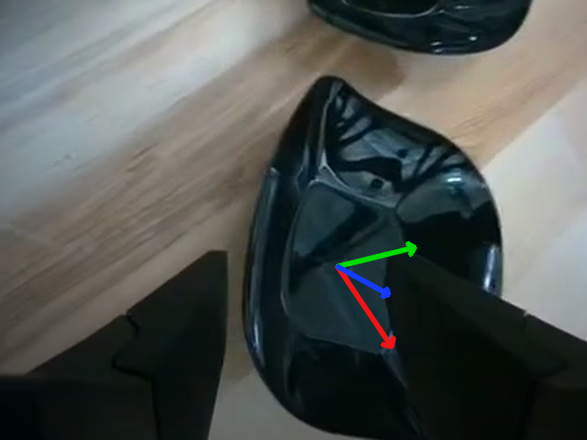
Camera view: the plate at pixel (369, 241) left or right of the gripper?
Right
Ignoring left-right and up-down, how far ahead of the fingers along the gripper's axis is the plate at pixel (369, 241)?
35 mm
